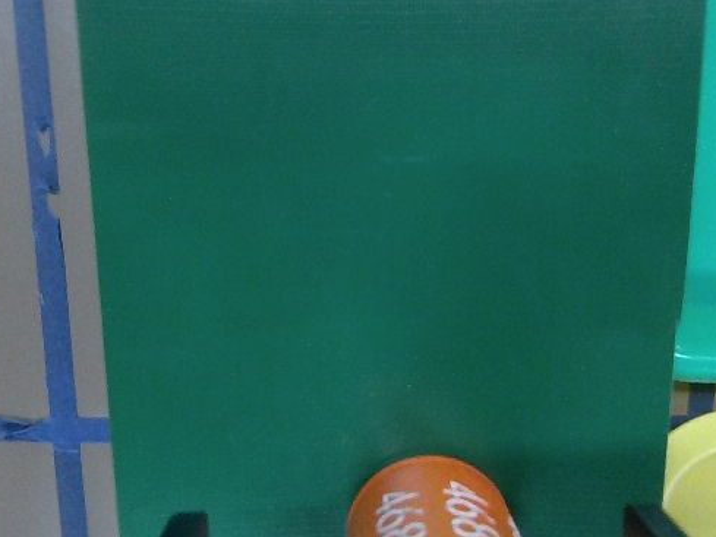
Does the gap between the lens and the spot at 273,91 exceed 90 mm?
yes
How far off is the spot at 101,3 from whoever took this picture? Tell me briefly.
That's 159 mm.
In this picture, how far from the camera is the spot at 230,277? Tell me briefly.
That's 171 mm.
